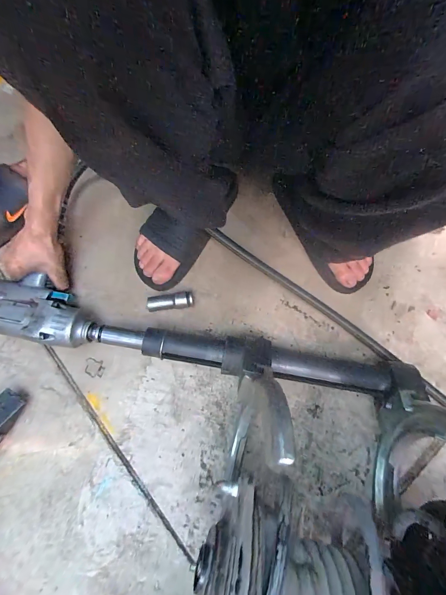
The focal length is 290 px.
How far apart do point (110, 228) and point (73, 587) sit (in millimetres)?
553

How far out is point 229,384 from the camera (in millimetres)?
471

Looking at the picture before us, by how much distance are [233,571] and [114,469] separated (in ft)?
0.916

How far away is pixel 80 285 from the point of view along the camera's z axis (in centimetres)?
51.0

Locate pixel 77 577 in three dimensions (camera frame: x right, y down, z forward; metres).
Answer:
(-0.198, 0.380, 0.392)

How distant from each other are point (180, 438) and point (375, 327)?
379mm

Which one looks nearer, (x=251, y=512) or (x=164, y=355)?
(x=251, y=512)

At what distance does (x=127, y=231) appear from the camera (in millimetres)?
574

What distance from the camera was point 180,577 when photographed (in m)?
0.394

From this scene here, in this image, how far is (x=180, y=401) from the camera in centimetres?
46.6

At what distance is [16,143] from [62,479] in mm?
688

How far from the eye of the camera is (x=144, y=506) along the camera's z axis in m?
0.418

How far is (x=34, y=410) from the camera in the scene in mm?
456

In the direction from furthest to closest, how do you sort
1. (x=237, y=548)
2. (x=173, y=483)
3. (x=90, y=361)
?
(x=90, y=361), (x=173, y=483), (x=237, y=548)

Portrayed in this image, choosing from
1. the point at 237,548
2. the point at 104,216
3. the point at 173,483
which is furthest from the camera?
the point at 104,216

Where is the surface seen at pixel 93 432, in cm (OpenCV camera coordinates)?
(-20.1, 21.0, 44.9)

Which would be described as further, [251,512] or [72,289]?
[72,289]

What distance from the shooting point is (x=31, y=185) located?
0.431m

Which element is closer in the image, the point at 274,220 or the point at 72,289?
the point at 72,289

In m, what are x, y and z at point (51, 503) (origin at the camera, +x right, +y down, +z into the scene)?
(-0.248, 0.298, 0.419)

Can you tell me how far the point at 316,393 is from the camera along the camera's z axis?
473mm

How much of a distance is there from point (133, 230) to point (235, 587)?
1.764 feet

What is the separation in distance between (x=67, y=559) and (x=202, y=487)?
20.3 cm
